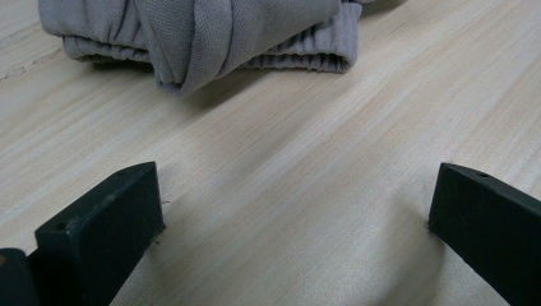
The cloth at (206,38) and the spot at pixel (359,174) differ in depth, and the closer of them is the cloth at (206,38).
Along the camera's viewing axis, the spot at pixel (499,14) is 14.7 cm out.
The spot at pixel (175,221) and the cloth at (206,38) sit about 6.2 cm from each other.
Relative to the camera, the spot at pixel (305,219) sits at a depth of 9.8 cm.
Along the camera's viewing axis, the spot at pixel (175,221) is 9.8 cm out.
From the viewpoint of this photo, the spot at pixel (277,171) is 10.7 cm away.
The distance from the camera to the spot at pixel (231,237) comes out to 9.5 cm.
